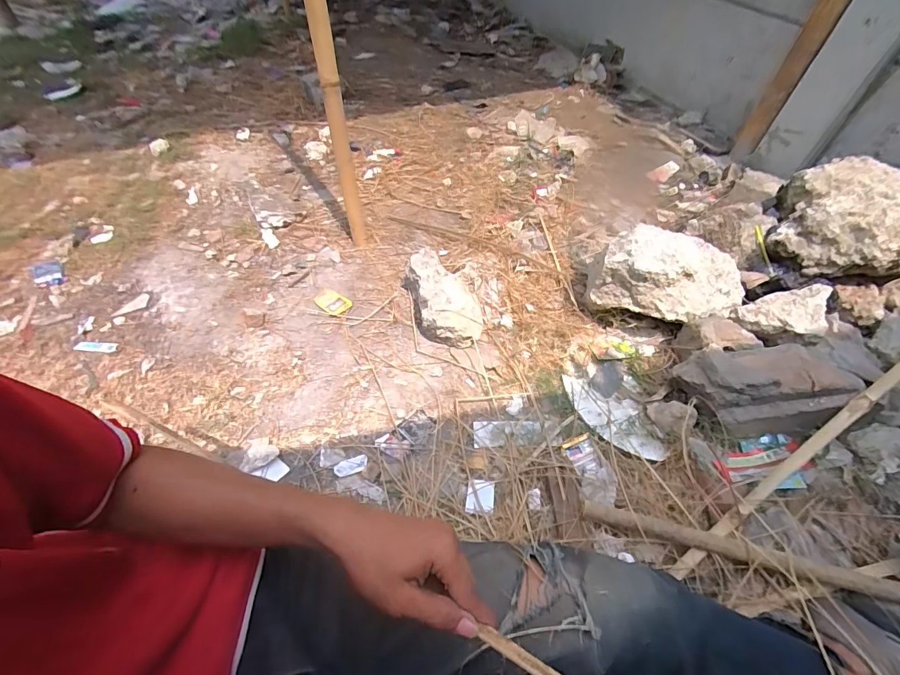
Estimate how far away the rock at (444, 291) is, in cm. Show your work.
Edge pixels: (411, 255), (477, 340)
Actual span ≈ 29.5 cm
Span in the image = √((477 − 411)² + (340 − 255)²) = 108 px
Focal length ≈ 400 px
Depth = focal length × actual span ÷ span in the image = 400 × 29.5 ÷ 108 = 109.3 cm
